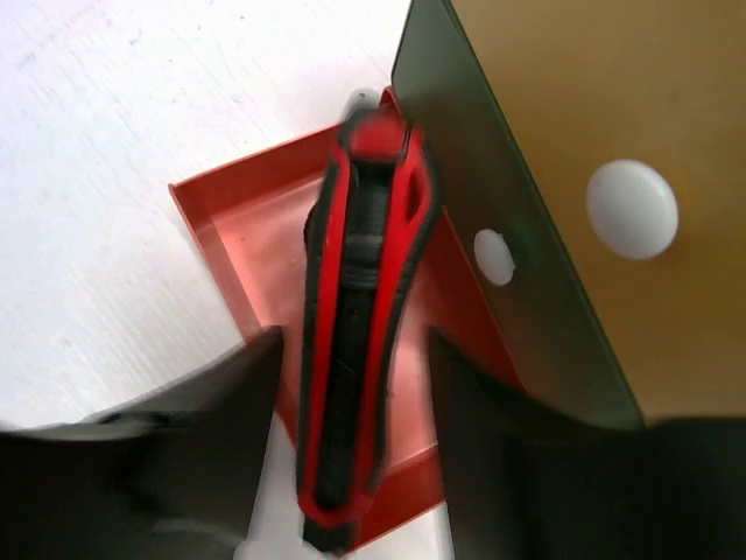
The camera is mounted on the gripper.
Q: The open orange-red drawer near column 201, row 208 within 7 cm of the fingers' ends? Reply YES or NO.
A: NO.
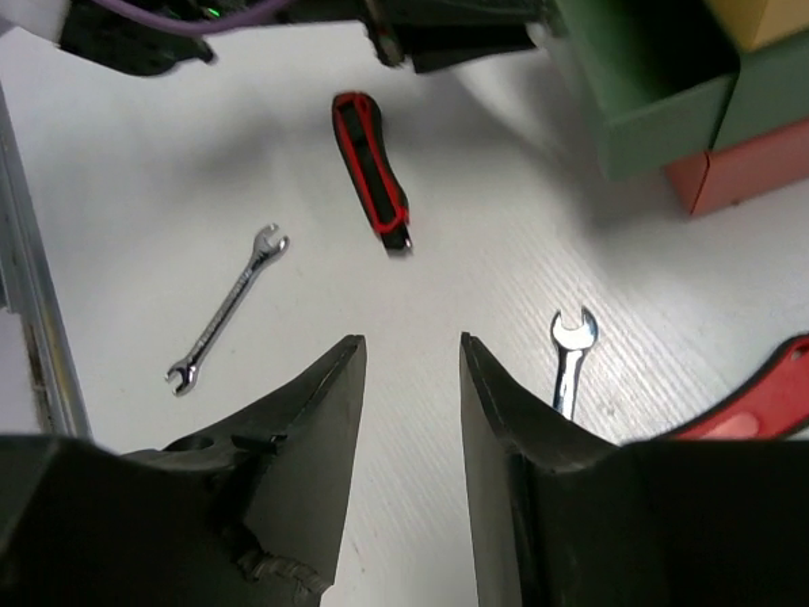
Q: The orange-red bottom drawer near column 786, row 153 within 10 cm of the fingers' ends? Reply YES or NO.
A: NO.
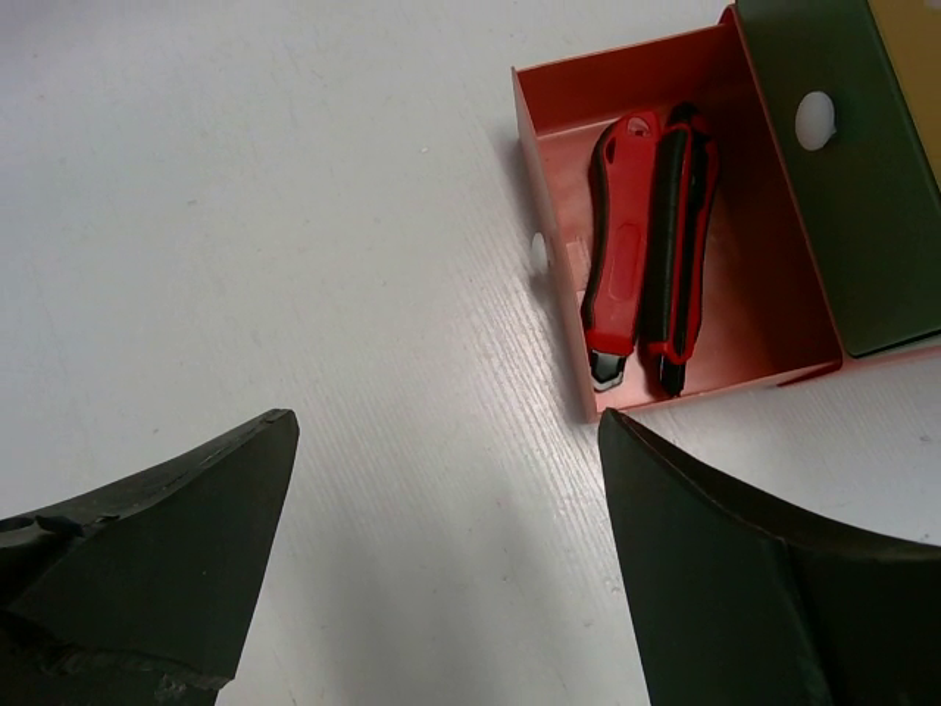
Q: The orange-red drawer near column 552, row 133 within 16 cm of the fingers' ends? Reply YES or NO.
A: NO.
